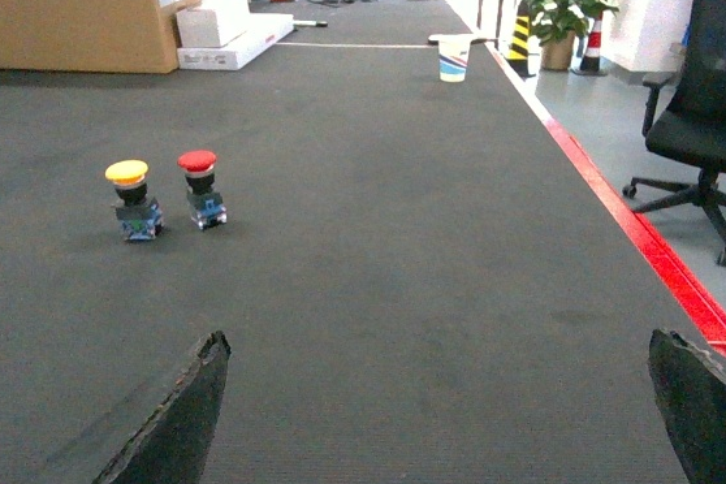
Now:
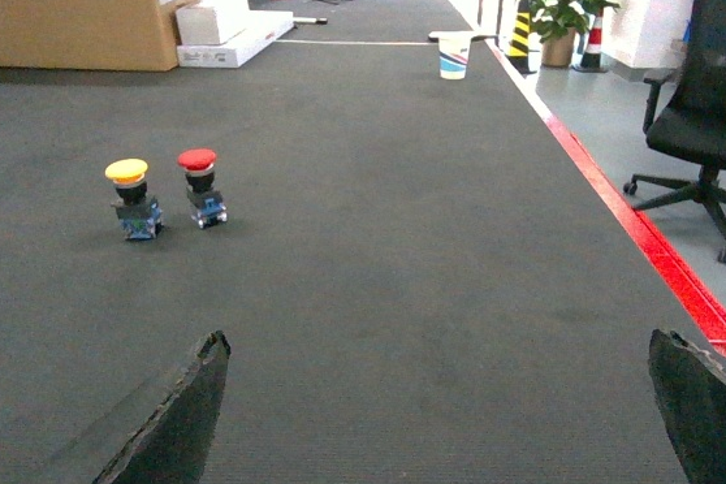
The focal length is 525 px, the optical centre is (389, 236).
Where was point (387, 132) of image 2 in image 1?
[386, 134]
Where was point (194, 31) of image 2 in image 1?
[194, 34]
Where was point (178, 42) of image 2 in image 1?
[179, 44]
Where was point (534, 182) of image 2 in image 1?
[533, 184]
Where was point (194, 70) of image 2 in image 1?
[194, 73]
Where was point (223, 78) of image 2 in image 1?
[223, 80]
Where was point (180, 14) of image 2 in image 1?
[180, 17]
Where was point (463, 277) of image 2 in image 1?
[463, 279]
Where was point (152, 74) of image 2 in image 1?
[153, 76]
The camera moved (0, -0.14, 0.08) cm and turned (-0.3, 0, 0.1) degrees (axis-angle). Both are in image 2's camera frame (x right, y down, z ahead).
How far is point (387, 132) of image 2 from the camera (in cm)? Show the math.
Match in image 1: (386, 134)
Lens distortion: small
With the camera's turn undone = (386, 134) rotated by (0.3, 0, -0.1) degrees = (386, 131)
Shift in x = 386 - 387 = -1 px, too small to triangulate
Depth ~ 85.3 cm
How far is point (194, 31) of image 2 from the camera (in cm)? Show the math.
Match in image 1: (194, 34)
Lens distortion: small
With the camera's turn undone = (194, 34) rotated by (0.3, 0, -0.1) degrees = (193, 31)
Shift in x = 193 - 194 = -1 px, too small to triangulate
Depth ~ 115.6 cm
